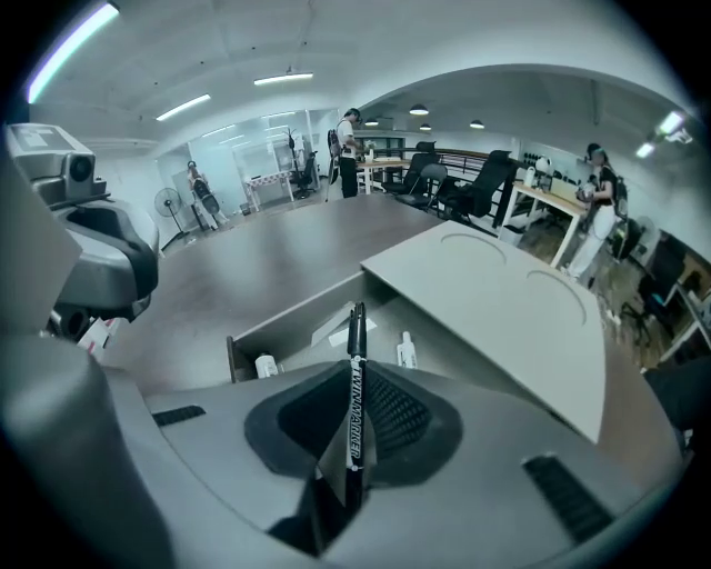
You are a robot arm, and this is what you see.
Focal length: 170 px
> Depth of the spot at pixel (232, 328) from the viewer? No need to be exact. Answer in a sentence.
The camera is separated from the spot at pixel (232, 328) by 0.17m.
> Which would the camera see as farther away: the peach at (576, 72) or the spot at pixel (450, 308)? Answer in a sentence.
This photo doesn't show any peach.
> tray visible?
Yes
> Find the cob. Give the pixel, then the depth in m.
I can't find the cob in this picture.
> Which is farther from the spot the photo was taken from, the spot at pixel (444, 282) or the spot at pixel (304, 180)? Answer in a sentence.
Checking the spot at pixel (444, 282) against the spot at pixel (304, 180), the farther from the camera turns out to be the spot at pixel (304, 180).
